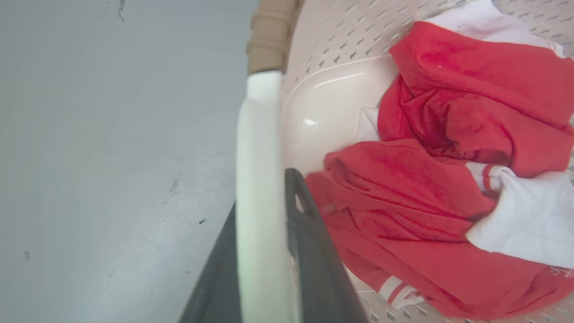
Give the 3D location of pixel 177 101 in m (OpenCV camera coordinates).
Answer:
(-0.172, -0.095, 0.430)

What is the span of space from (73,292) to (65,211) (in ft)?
0.424

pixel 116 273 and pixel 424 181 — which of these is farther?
pixel 116 273

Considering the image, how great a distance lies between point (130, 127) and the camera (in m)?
0.424

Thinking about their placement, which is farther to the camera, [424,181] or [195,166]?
[195,166]

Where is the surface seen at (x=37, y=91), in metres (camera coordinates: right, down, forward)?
(-0.390, -0.110, 0.409)

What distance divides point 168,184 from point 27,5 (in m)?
0.363

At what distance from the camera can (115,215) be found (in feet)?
1.382

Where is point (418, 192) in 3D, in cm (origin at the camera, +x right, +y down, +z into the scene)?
(9.8, 2.3, 20.6)

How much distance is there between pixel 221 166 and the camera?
43.7cm

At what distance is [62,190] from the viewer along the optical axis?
0.413 m

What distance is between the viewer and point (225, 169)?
430 mm

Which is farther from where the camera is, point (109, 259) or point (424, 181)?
point (109, 259)

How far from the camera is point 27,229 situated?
407 mm

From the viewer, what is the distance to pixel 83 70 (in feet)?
1.361

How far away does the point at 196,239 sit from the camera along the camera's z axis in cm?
42.6

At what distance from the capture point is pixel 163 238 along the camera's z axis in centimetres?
42.5

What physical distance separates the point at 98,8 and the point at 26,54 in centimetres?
13.5

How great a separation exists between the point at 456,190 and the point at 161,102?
410mm

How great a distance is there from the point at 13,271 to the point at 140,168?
0.848 feet

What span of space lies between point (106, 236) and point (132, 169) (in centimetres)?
11.3
